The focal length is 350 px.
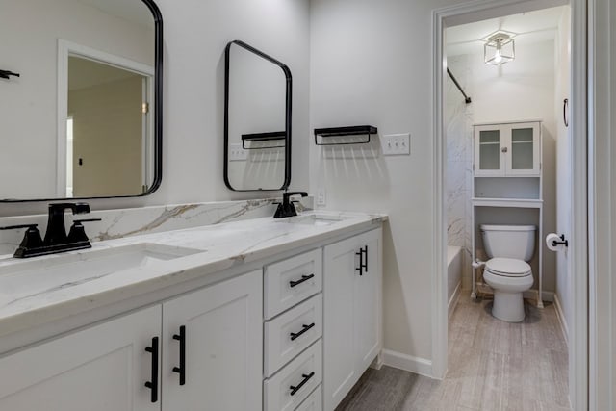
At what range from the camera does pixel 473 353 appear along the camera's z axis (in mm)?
2248

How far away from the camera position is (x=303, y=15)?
90.0 inches

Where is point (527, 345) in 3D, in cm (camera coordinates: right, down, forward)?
(149, 94, 237)

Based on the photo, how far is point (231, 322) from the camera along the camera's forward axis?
0.96 meters

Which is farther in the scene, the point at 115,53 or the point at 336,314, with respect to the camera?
the point at 336,314

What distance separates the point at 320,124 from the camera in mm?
2311

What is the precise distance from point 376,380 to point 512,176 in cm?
237

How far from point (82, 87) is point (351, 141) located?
145 cm

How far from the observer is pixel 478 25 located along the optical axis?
2.87 metres

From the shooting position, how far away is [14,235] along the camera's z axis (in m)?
0.98

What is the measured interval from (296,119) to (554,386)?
2.09 meters

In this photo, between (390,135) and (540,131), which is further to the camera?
(540,131)

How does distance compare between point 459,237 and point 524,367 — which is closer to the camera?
point 524,367

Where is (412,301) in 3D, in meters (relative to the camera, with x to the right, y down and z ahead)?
(0.60, 0.56, 2.02)

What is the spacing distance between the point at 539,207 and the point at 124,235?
10.9 feet

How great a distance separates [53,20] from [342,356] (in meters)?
1.65

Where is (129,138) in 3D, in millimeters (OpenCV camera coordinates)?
(-663, -250, 1301)

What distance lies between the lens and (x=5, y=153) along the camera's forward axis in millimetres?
979

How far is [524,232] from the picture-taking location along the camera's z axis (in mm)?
3201

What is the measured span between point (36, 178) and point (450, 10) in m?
2.02

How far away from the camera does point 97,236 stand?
1.16 m

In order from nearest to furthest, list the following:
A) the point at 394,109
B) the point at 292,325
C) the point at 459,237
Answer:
the point at 292,325 < the point at 394,109 < the point at 459,237

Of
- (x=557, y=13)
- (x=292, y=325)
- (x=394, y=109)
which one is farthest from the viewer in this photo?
(x=557, y=13)
